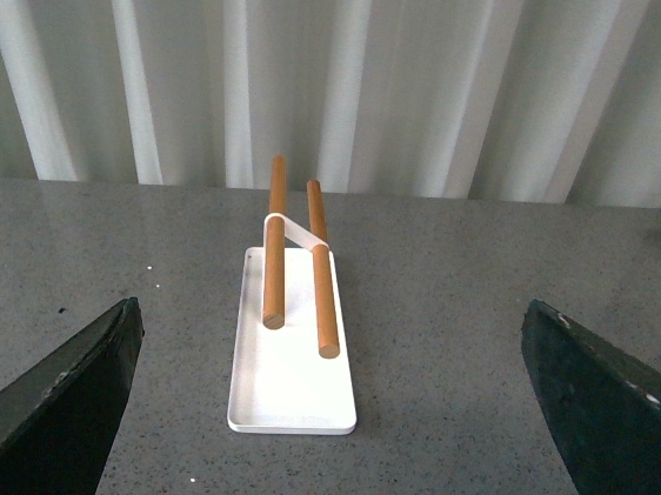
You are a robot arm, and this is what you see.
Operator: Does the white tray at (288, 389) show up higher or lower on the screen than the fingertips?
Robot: lower
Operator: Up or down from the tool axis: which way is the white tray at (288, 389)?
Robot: down
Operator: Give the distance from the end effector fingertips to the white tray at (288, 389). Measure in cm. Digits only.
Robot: 33.3
